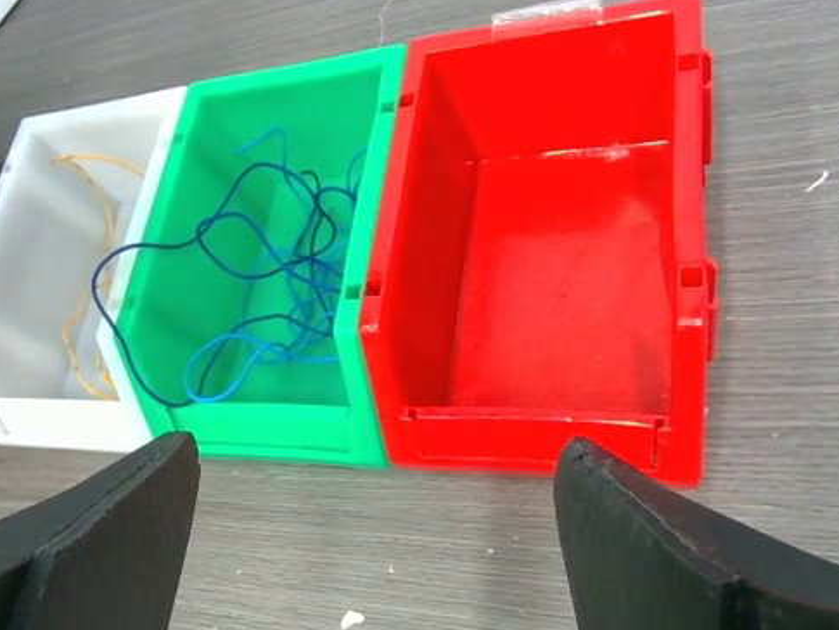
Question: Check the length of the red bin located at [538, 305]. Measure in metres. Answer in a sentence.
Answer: The longest visible dimension of the red bin located at [538, 305] is 0.178 m.

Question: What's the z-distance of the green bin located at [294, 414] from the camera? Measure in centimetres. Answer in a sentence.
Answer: The estimated depth of the green bin located at [294, 414] from the camera is 32.1 cm.

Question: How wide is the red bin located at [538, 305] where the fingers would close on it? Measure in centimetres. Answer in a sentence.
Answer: The width across the red bin located at [538, 305] works out to 11.9 cm.

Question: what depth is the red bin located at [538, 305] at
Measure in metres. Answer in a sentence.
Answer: The estimated depth of the red bin located at [538, 305] from the camera is 0.343 m.

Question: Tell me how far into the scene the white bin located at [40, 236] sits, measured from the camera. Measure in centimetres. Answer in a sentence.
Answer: The depth of the white bin located at [40, 236] is 42.8 cm.

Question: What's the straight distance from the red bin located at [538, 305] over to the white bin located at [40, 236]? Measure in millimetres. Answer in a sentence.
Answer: The distance separating the red bin located at [538, 305] and the white bin located at [40, 236] is roughly 285 mm.

